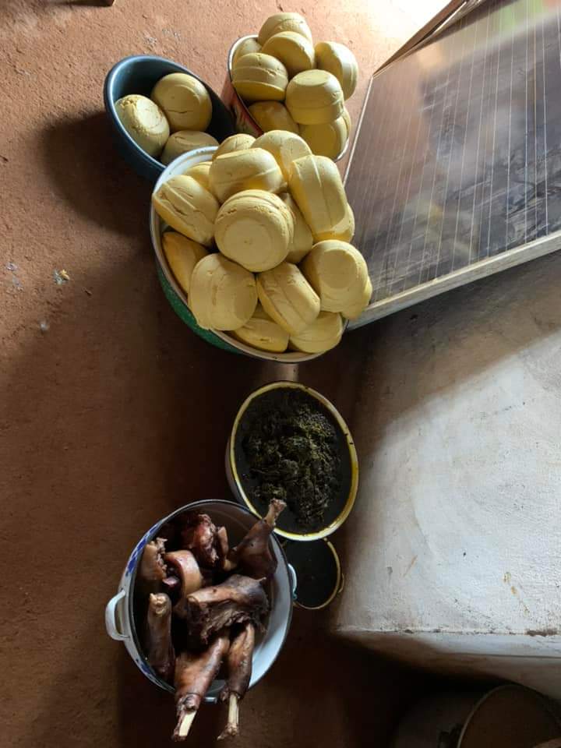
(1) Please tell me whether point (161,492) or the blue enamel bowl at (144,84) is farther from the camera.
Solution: the blue enamel bowl at (144,84)
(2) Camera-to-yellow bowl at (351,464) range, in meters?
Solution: 1.37 meters
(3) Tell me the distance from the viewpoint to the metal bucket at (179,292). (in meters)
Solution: 1.28 meters
